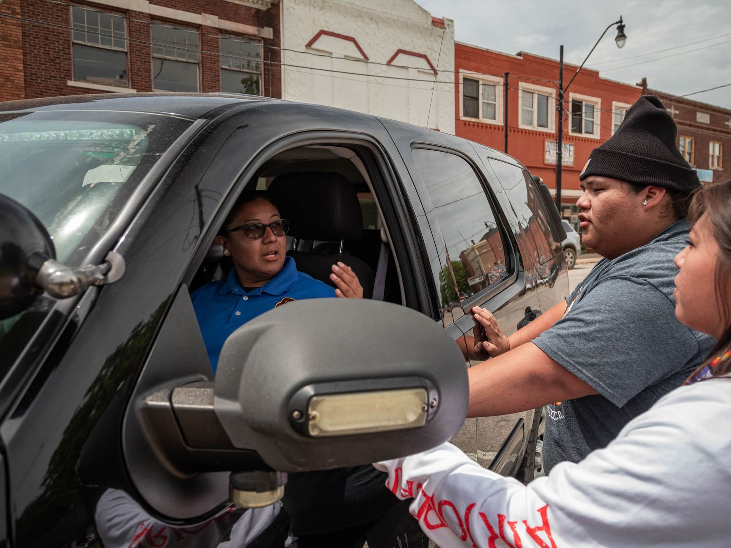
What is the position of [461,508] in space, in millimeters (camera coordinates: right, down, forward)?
(173, 423, 1068)

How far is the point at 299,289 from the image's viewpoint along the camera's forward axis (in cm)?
241

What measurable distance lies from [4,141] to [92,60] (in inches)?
584

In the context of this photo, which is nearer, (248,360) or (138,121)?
(248,360)

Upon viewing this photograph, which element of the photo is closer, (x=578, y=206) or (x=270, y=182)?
(x=578, y=206)

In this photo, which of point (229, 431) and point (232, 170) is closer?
point (229, 431)

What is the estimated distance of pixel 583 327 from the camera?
5.14 ft

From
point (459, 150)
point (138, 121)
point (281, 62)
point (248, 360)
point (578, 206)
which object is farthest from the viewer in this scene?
point (281, 62)

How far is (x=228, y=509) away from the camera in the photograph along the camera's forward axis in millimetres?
1066

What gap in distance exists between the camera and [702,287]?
3.61 ft

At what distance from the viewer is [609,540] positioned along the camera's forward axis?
89 centimetres

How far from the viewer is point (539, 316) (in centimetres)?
254

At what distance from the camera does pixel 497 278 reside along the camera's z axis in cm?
265

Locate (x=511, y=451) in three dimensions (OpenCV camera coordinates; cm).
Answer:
(56, 67, 225)

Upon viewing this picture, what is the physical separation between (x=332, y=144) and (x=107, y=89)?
1398cm

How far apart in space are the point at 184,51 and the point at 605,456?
16.7 m

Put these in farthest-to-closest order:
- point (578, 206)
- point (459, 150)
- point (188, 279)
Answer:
1. point (459, 150)
2. point (578, 206)
3. point (188, 279)

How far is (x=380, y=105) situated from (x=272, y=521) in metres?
18.9

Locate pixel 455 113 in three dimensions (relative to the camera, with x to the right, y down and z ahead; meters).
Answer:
(3.26, -5.80, 21.49)

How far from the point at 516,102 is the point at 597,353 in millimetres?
23728

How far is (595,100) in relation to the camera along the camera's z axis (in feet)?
87.6

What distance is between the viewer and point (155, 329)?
1.03 meters

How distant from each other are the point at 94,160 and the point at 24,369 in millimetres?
541
